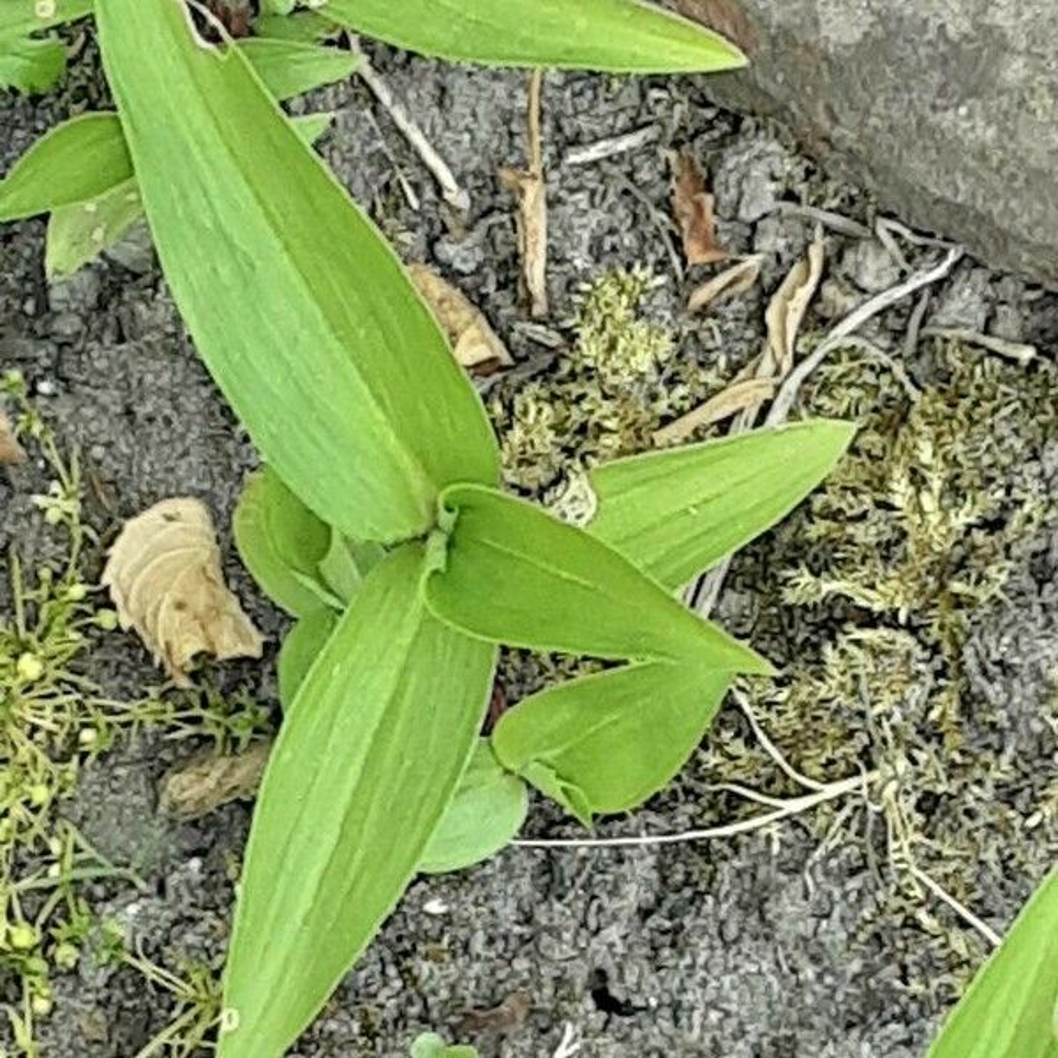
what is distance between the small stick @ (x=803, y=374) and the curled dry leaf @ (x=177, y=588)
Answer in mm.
122 mm
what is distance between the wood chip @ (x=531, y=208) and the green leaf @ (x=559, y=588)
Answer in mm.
130 mm
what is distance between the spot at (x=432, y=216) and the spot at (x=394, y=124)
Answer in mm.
19 mm
